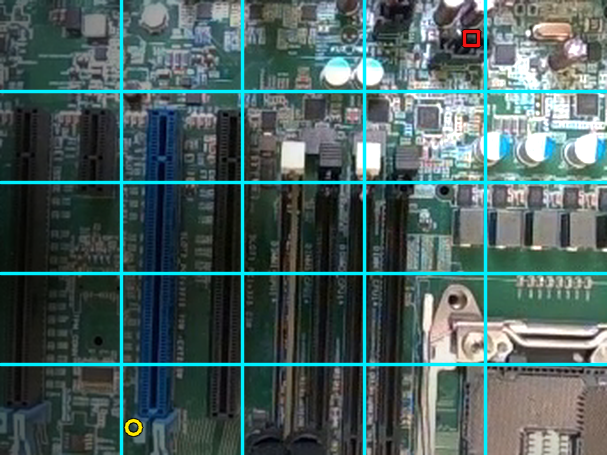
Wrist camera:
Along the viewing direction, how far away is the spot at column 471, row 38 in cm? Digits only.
20.6
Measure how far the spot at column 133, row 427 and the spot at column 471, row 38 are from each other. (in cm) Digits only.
15.1
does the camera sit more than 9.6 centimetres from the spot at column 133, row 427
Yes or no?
yes
